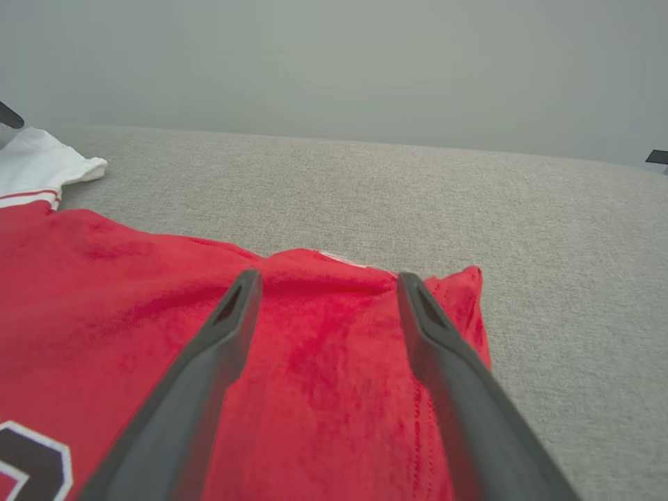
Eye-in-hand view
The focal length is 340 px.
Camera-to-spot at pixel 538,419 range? 0.148 metres
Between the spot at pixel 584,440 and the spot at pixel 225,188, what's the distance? 0.253 metres
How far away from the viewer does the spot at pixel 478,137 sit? 0.525 metres
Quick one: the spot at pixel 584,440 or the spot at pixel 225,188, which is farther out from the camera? the spot at pixel 225,188
